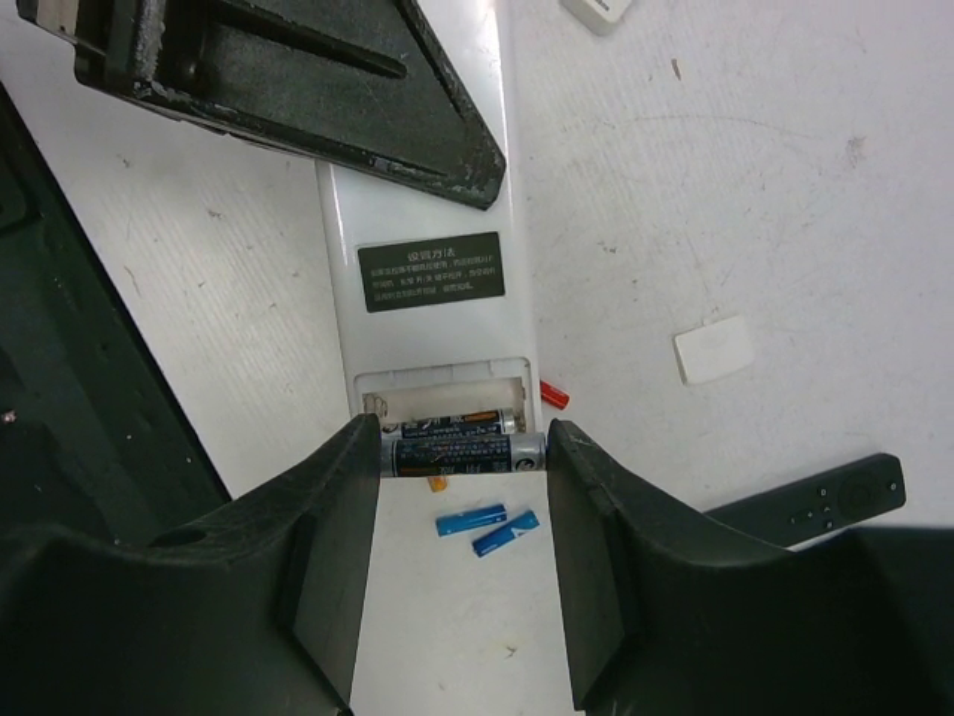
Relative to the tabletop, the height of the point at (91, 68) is 0.21 m.
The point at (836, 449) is 0.00 m above the tabletop.
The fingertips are 0.20 m off the tabletop.
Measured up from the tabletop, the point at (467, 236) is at 0.19 m.
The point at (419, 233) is 0.19 m above the tabletop.
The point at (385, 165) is 0.20 m above the tabletop.
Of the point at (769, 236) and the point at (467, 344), the point at (769, 236) is lower.
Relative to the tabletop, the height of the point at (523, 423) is 0.19 m.
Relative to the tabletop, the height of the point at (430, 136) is 0.20 m.
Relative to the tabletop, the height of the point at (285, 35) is 0.20 m.
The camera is 0.34 m above the tabletop.
